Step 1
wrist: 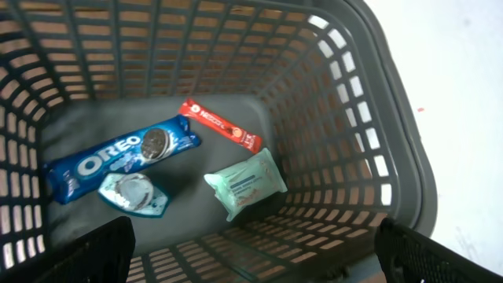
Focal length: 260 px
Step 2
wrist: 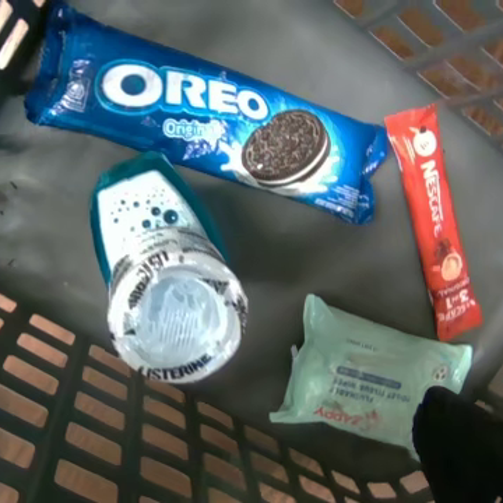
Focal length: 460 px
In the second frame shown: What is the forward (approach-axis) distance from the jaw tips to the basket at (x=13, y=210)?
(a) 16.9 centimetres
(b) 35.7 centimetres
(a) 16.9 centimetres
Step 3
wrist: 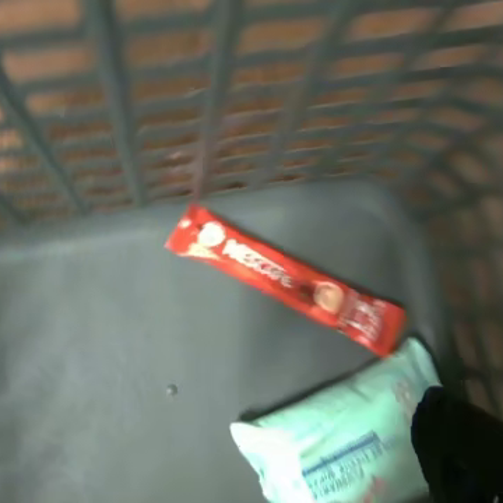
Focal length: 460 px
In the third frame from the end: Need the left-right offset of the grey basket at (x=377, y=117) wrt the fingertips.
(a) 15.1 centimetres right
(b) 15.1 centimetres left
(a) 15.1 centimetres right
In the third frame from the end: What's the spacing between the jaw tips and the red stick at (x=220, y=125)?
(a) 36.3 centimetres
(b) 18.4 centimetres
(a) 36.3 centimetres
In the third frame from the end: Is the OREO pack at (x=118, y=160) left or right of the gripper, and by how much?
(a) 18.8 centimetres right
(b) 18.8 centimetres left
(b) 18.8 centimetres left
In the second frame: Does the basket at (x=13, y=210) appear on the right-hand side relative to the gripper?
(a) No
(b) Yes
(a) No
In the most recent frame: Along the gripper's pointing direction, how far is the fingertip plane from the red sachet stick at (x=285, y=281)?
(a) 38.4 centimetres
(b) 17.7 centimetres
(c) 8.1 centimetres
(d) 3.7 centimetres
(b) 17.7 centimetres
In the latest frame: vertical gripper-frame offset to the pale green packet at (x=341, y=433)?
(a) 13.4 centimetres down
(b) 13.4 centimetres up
(a) 13.4 centimetres down
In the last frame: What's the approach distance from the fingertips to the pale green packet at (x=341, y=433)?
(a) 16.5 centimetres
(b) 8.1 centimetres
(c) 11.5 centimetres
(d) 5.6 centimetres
(c) 11.5 centimetres
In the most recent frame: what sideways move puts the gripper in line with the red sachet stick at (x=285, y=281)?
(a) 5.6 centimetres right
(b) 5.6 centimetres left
(a) 5.6 centimetres right
